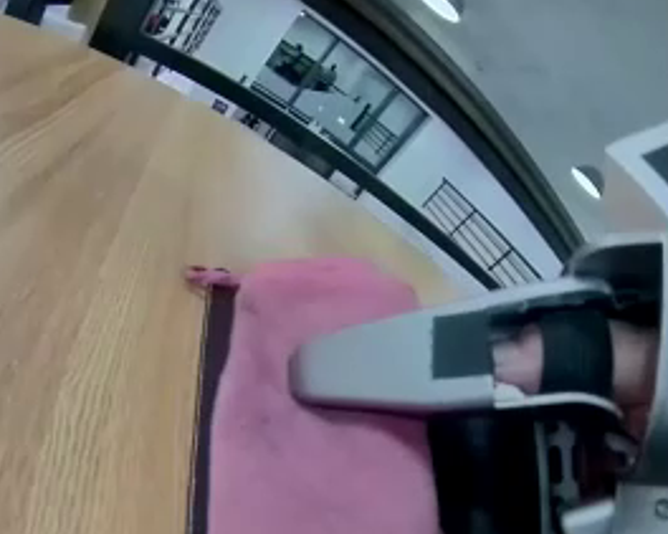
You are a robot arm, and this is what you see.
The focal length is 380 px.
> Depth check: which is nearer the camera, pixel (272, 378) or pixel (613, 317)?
Pixel (613, 317) is nearer the lens.
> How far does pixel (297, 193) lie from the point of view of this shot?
I'd say 0.418 metres.
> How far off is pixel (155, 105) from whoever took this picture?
0.354 metres from the camera.
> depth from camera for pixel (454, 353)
0.107 metres, roughly.
